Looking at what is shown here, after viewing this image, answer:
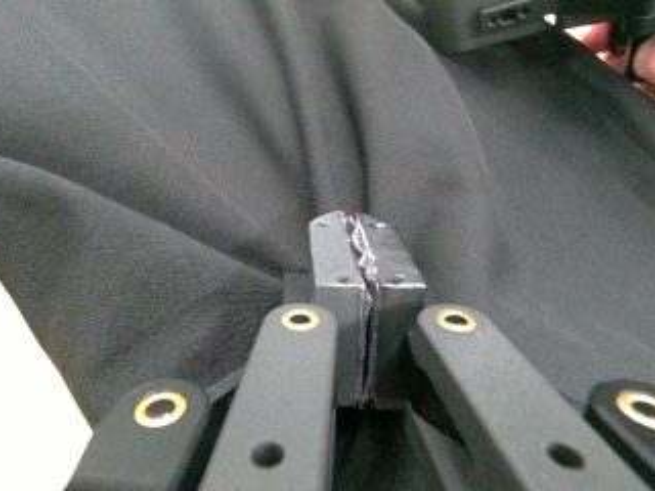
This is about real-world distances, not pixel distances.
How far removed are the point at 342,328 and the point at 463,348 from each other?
0.94 inches

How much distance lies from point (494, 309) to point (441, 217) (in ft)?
0.105

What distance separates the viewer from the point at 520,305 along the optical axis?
0.451 ft

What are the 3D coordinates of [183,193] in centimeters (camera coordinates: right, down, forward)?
(-4.0, -1.5, 12.2)

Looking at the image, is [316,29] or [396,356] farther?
[316,29]

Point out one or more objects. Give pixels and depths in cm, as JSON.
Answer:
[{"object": "garment", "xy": [125, 154], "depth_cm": 12.0}]

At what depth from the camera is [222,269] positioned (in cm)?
10.8

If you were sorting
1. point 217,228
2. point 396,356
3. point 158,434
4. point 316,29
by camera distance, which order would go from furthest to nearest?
point 316,29, point 217,228, point 396,356, point 158,434

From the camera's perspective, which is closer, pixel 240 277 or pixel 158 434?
pixel 158 434

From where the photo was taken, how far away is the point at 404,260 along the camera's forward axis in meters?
0.092

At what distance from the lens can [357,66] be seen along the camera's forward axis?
16.6cm

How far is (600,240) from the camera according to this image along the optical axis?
0.170 m

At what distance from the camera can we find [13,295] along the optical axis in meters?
0.097

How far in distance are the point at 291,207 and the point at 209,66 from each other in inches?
2.49

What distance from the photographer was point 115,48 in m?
0.146

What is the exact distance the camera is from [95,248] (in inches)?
3.86

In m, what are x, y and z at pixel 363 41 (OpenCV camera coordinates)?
(0.013, -0.077, 0.169)
